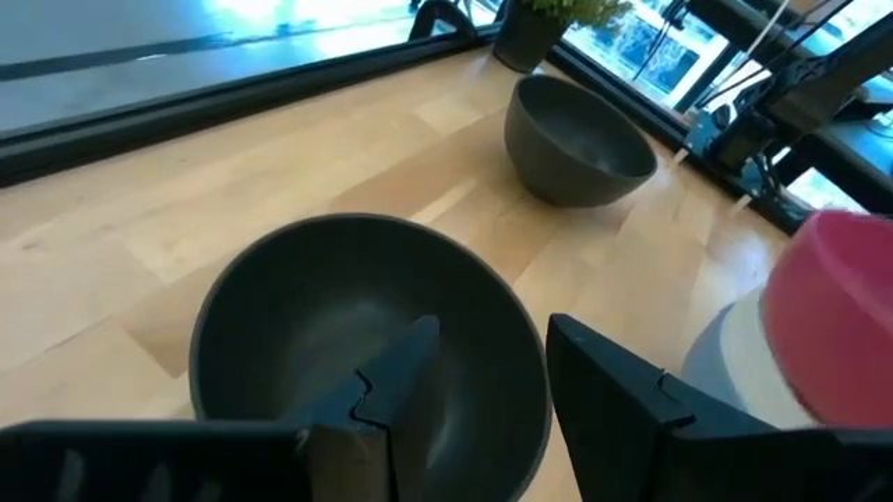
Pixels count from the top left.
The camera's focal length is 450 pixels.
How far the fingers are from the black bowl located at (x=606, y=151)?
around 16.6 inches

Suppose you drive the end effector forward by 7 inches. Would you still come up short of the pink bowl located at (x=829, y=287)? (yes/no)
no

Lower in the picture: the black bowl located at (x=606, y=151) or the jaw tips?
the jaw tips

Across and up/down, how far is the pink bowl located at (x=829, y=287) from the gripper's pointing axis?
7.0 inches to the right / 1.4 inches down

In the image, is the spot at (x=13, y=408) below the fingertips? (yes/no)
yes

